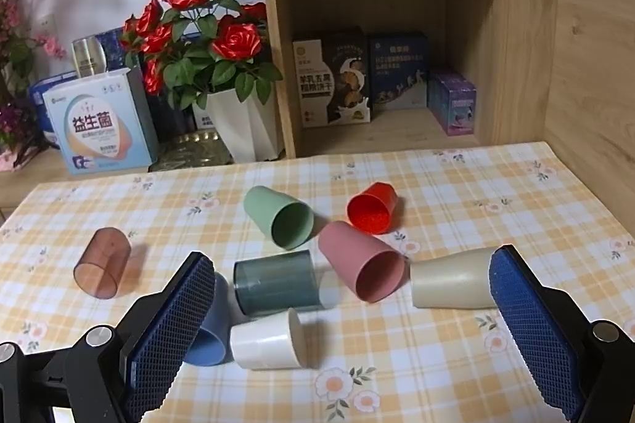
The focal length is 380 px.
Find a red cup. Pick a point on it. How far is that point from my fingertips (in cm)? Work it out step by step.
Where the fingertips would meet: at (351, 262), depth: about 12.9 cm
Red cup: at (370, 210), depth: about 56.6 cm
Ahead = object depth - fingertip depth = 56.6 - 12.9 = 43.7 cm
Right of the fingertips: about 3.2 cm
Down from the fingertips: about 4.3 cm
Distance = sqrt(ahead^2 + right^2 + down^2) = sqrt(43.7^2 + 3.2^2 + 4.3^2) = 44.0 cm
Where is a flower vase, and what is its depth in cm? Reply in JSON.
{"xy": [247, 127], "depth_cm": 73.1}
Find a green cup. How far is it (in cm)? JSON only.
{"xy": [274, 205], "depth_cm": 50.9}
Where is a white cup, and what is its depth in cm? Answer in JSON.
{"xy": [267, 344], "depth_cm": 32.9}
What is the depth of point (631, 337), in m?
0.324
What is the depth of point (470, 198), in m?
0.608
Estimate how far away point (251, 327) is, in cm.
34.4
